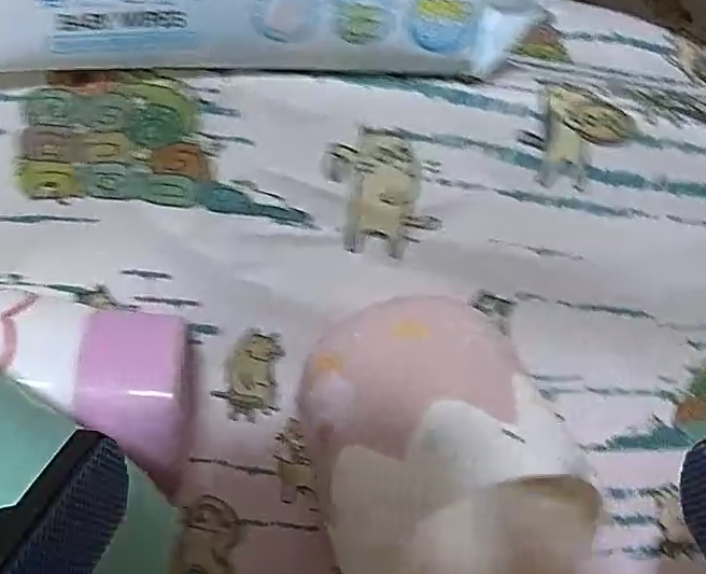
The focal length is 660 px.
[request] I need to know which of the surface at (451,19) and the surface at (687,246) is farther from the camera.
[A] the surface at (451,19) [B] the surface at (687,246)
[reply] [B] the surface at (687,246)
[request] is the surface at (554,337) further away than 15 inches from cam
[A] No [B] Yes
[reply] [A] No
[request] Depth check: is the surface at (111,116) in front of the surface at (494,469) from the camera's point of view?
[A] Yes [B] No
[reply] [B] No
[request] If I drew a straight line from the surface at (451,19) to the surface at (687,246), how long would it be?
[A] 10.2 inches [B] 5.5 inches
[reply] [B] 5.5 inches
[request] Can you tell if the cat-print cloth at (619,217) is more than 17 inches away from the camera?
[A] No [B] Yes
[reply] [A] No
